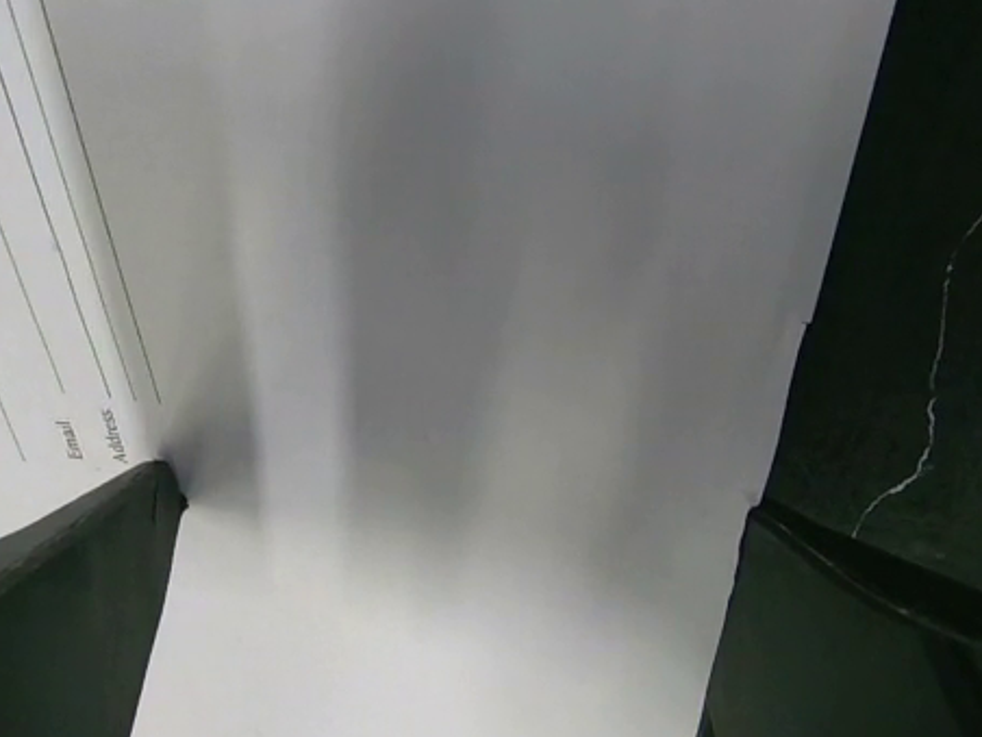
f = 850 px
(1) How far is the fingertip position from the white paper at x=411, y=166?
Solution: 2.2 in.
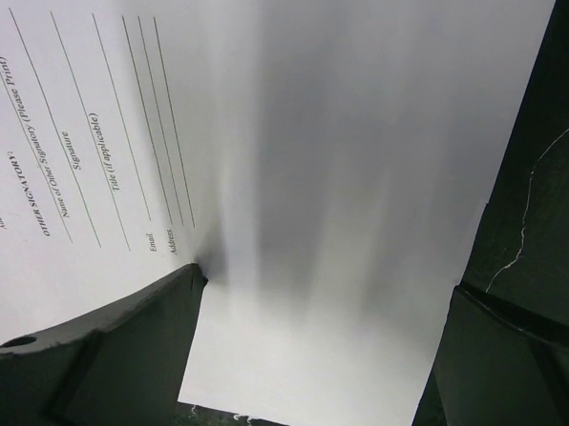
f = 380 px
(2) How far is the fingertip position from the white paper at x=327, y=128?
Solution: 2.3 in.
